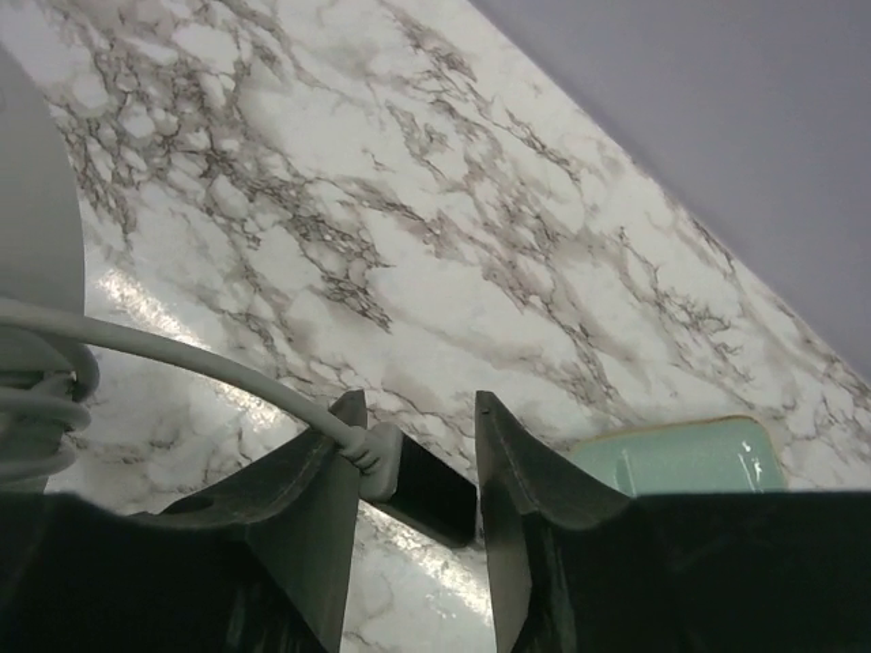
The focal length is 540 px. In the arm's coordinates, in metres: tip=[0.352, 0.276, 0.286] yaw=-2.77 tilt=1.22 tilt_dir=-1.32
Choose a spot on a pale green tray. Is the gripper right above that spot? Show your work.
Pale green tray: at (724, 455)
Going straight down, the gripper lands at: (323, 470)
Offset right in the picture ≈ 0.346 m
Offset up in the picture ≈ 0.014 m
Picture right, in the arm's axes = (cos(yaw), sin(yaw)) = (cos(-2.77), sin(-2.77)) = (-0.932, -0.363)
Picture up, in the arm's axes = (-sin(yaw), cos(yaw)) = (0.363, -0.932)
Move = offset right × picture right + offset up × picture up = 0.346 × (-0.932, -0.363) + 0.014 × (0.363, -0.932) = (-0.317, -0.139) m
Goal = tip + move = (0.352, 0.276) + (-0.317, -0.139) = (0.035, 0.137) m
Distance to move = √((-0.317)² + (-0.139)²) = 0.346 m
Lined up (within 0.02 m)? 0.346 ≥ 0.02, so no
